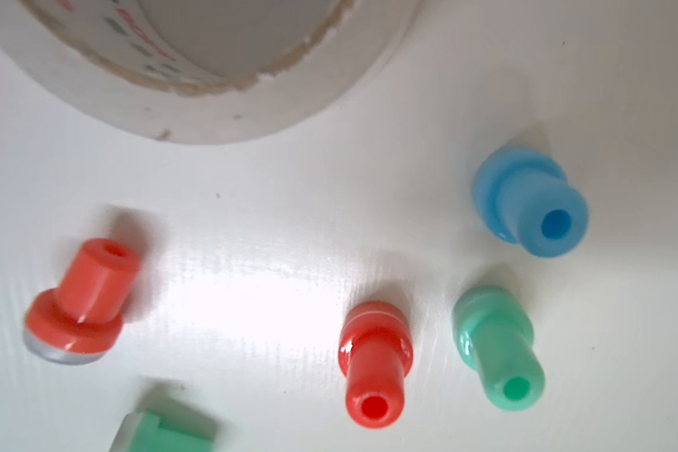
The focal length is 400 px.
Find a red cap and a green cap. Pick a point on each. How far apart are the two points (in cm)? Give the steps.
Red cap: pixel (377, 352), depth ≈ 12.7 cm
Green cap: pixel (492, 322), depth ≈ 13.2 cm
Difference across the image ≈ 3.9 cm
Depth difference = 13.2 - 12.7 = 0.5 cm
Straight-line distance = sqrt(difference across the image^2 + depth difference^2) = sqrt(3.9^2 + 0.5^2) = 3.9 cm
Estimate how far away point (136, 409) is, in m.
0.164
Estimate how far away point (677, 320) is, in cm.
15.4
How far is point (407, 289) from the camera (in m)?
0.147
